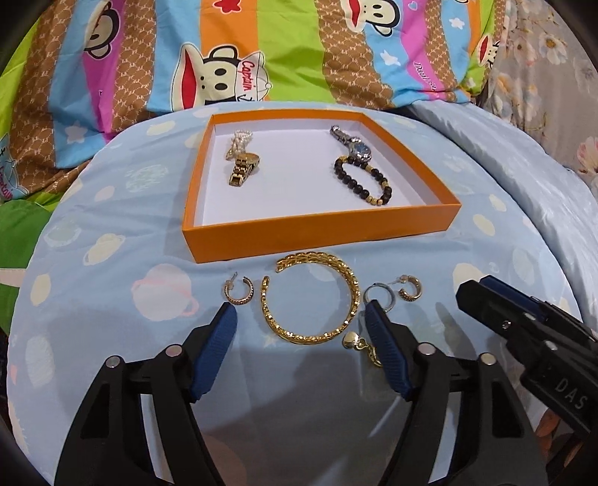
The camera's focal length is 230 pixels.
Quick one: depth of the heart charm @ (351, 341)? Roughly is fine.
Roughly 5 in.

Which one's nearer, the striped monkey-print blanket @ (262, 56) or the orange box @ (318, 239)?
The orange box.

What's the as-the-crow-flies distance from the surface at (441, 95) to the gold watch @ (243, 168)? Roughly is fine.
Roughly 26 in.

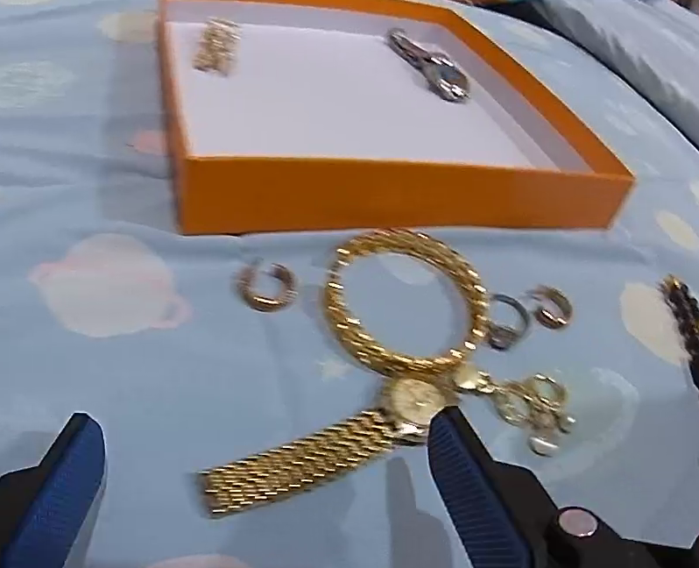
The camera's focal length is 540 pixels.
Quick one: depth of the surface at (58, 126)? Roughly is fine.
Roughly 8 in.

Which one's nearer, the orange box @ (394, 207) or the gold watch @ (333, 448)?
The gold watch.

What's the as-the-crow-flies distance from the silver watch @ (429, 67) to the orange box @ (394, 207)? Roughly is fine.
Roughly 6 in.

